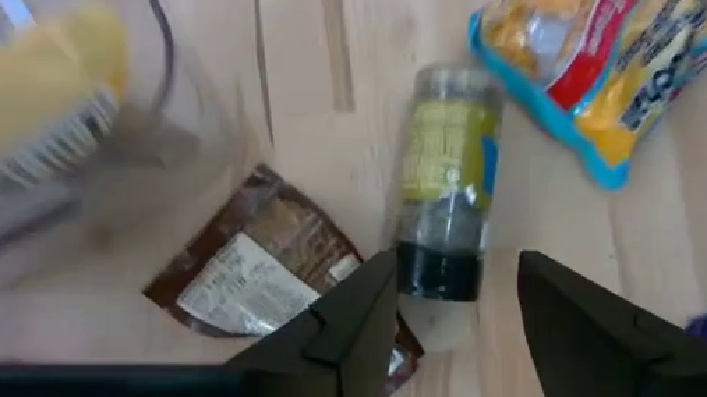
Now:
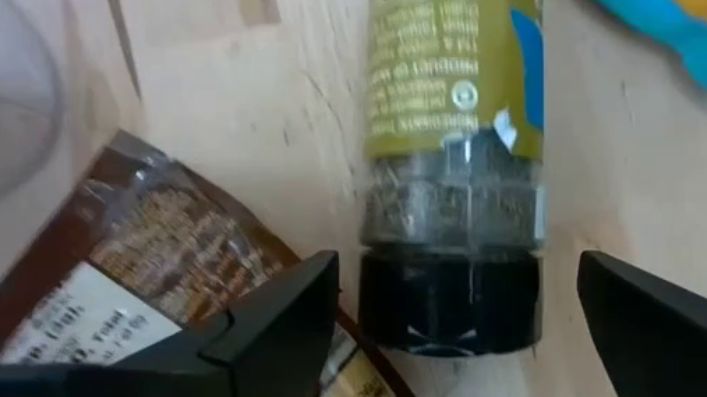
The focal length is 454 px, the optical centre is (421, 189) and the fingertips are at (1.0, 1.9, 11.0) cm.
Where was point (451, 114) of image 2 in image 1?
[446, 184]
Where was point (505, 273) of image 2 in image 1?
[462, 263]
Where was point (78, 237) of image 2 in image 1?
[238, 218]
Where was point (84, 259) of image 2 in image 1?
[242, 230]
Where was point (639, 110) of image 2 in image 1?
[555, 184]
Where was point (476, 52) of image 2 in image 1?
[461, 155]
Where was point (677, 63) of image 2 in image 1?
[579, 159]
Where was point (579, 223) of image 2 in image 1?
[512, 245]
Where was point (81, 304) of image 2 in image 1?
[242, 254]
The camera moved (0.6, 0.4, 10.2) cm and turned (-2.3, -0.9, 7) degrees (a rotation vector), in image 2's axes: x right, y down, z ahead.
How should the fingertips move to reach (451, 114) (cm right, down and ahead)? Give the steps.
Same point in image 1: (446, 184)
Lens distortion: small
With the camera's turn undone = (446, 184) rotated by (2.3, 0.9, -7) degrees = (451, 162)
Shift in y = 162 - 114 = 48 px
Pixels from centre = 162 - 189 = -27 px
Depth = (focal length * move down - pixels from centre * move ahead) / shift = (454 * 0.4 - (-27) * 10.2) / 48 = (181.6 - (-275.4)) / 48 = 457 / 48 = 9.5 cm
Right of the camera = (x - centre x) * depth / focal length = (451 - 421) * 9.5 / 454 = 0.6 cm
Down from the camera = (y - centre y) * depth / focal length = (114 - 189) * 9.5 / 454 = -1.6 cm
From the fingertips = (right, down, depth) - fingertips = (0.6, -1.6, 9.5) - (1.0, 1.9, 11.0) = (-0.4, -3.5, -1.5) cm
Between the fingers? no
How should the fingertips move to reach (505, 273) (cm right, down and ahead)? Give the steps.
Same point in image 1: (462, 263)
Lens distortion: small
With the camera's turn undone = (462, 263) rotated by (2.3, 0.9, -7) degrees = (477, 239)
Shift in y = 239 - 273 = -34 px
Pixels from centre = 239 - 189 = 50 px
Depth = (focal length * move down - pixels from centre * move ahead) / shift = (454 * 0.4 - 50 * 10.2) / (-34) = (181.6 - 510) / (-34) = -328.4 / (-34) = 9.7 cm
Right of the camera = (x - centre x) * depth / focal length = (505 - 421) * 9.7 / 454 = 1.8 cm
Down from the camera = (y - centre y) * depth / focal length = (273 - 189) * 9.7 / 454 = 1.8 cm
From the fingertips = (right, down, depth) - fingertips = (1.8, 1.8, 9.7) - (1.0, 1.9, 11.0) = (0.8, -0.1, -1.3) cm
Between the fingers? yes
